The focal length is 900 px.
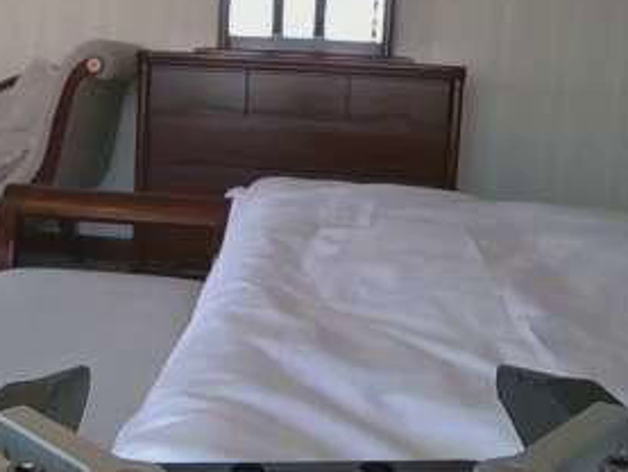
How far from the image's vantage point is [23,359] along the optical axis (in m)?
1.154

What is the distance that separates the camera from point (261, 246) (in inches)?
46.82

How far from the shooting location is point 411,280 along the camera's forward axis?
98.8 cm

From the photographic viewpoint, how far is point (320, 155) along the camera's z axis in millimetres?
3150

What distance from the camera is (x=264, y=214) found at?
1.410 meters

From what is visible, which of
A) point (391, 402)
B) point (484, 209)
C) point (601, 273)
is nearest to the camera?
point (391, 402)

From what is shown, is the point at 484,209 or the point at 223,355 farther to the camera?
the point at 484,209

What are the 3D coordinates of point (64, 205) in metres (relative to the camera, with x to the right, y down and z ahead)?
(-0.488, -0.060, 1.716)

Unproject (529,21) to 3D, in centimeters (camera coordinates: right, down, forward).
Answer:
(84.1, -84.4, 353.4)

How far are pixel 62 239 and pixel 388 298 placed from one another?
110.82 inches

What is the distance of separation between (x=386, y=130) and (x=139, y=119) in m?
0.875

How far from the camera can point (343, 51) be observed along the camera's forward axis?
3528 mm

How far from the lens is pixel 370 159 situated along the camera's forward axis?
3.150 metres

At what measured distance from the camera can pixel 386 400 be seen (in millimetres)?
649

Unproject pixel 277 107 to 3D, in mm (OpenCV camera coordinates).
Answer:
(-131, -452, 3129)

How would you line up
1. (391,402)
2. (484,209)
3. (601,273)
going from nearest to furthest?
(391,402), (601,273), (484,209)

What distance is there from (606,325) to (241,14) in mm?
2869

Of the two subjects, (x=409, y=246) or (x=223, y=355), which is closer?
(x=223, y=355)

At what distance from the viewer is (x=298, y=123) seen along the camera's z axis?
3.135m

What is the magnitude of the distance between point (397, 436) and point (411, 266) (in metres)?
0.453

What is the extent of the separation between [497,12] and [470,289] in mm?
2806

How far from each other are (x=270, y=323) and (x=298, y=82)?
2.392 meters

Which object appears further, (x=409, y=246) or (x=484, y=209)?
(x=484, y=209)
